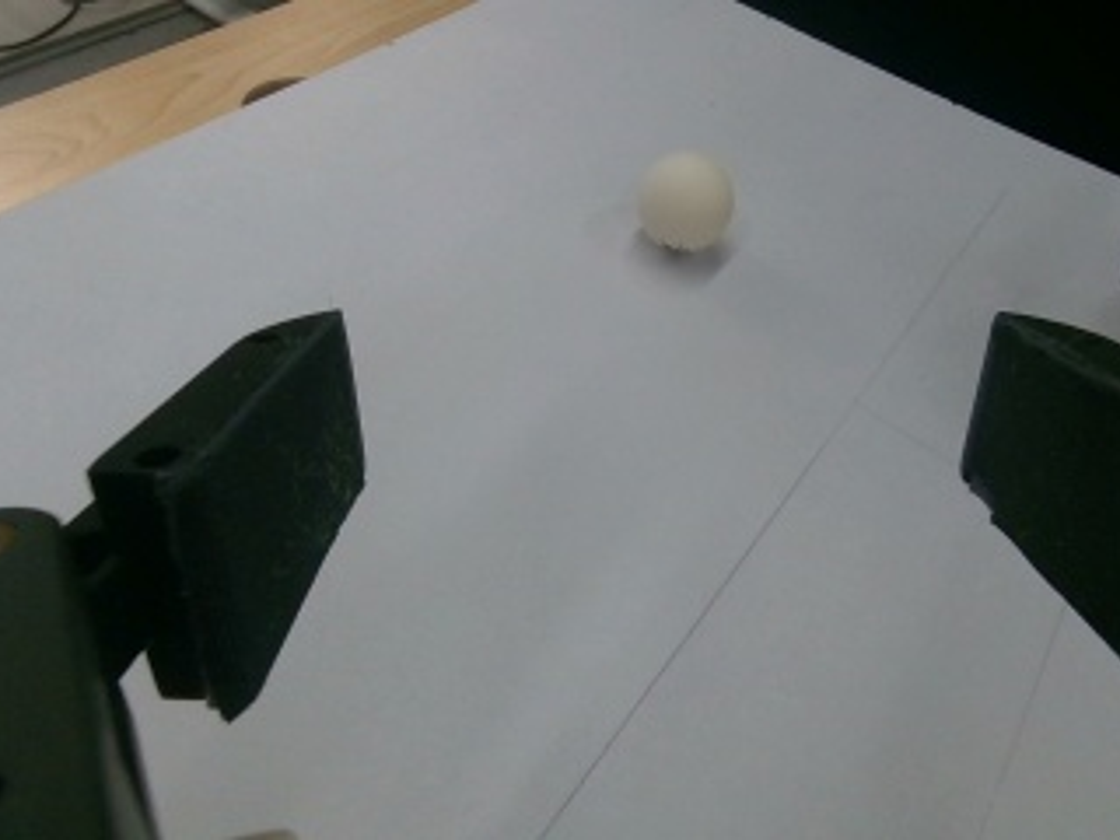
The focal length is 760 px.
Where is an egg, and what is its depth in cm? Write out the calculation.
Pixel: (684, 197)
Edge pixels: (686, 152), (686, 253)
Apparent size = 253 − 152 = 101 px
Physical size ≈ 4.0 cm
Distance = focal length × physical size ÷ apparent size = 760 × 4.0 ÷ 101 = 30.1 cm
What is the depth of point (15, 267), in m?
0.273
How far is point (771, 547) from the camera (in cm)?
24.5
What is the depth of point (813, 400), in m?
0.286
